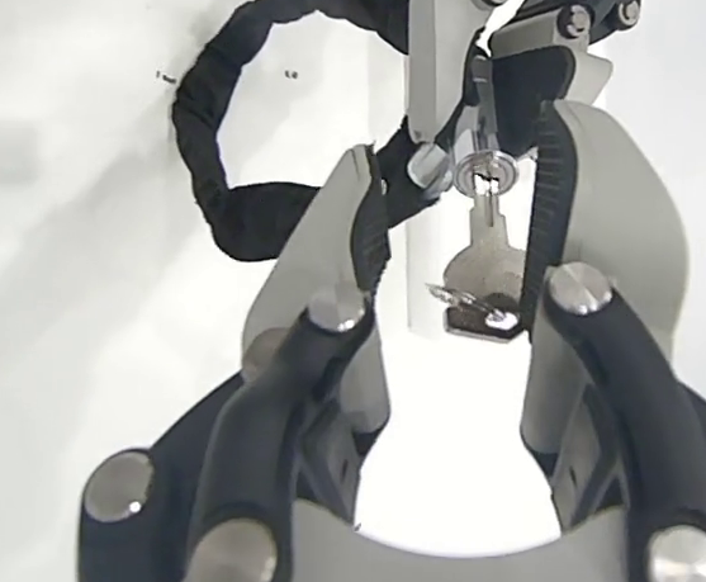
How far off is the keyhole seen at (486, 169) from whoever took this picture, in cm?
17.9

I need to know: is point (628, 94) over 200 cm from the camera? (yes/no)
no

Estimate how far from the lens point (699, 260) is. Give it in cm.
184.1

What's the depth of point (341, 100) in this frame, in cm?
43.7

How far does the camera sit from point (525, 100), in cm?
17.9

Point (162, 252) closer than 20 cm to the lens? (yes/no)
no

